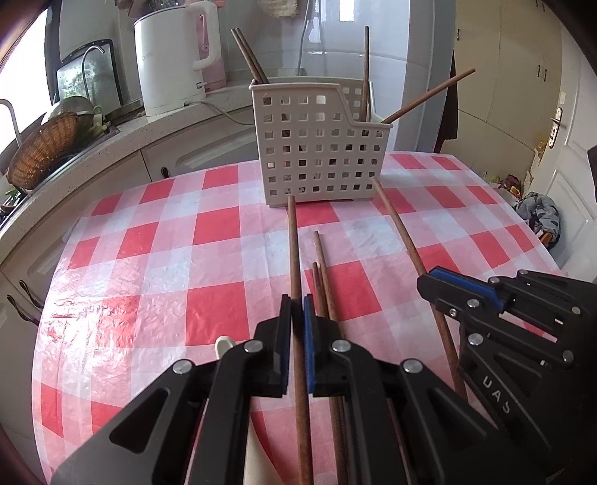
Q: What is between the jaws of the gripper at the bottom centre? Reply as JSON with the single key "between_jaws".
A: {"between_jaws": "thin brown stick"}
Q: closer one? the perforated basket near <317, 149> / the point at <330, 208>
Answer in a sentence.
A: The nearer one is the perforated basket near <317, 149>.
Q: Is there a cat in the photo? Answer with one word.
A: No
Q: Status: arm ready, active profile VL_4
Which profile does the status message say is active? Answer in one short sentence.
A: The active profile is VL_4.
Q: does the checked tablecloth near <168, 261> sit further than 0.1 metres away from the lens
Return a boolean.
A: true
Q: Compute the norm of the vector from the perforated basket near <317, 149> to the point at <261, 403>. Tell me briefly.
A: About 0.236 metres, straight-line.
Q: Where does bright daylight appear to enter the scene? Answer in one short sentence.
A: Bright daylight comes in from the upper left.
